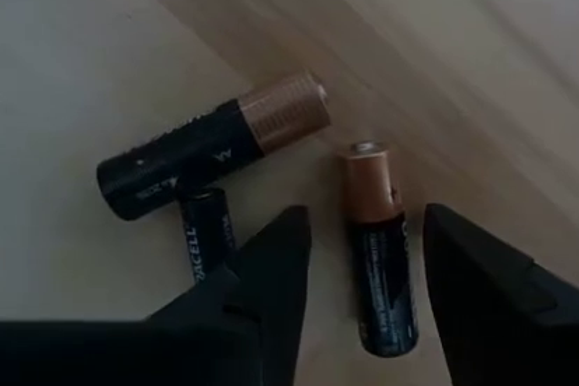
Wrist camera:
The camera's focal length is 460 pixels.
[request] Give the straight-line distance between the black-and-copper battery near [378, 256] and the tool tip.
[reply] 1.4 cm.
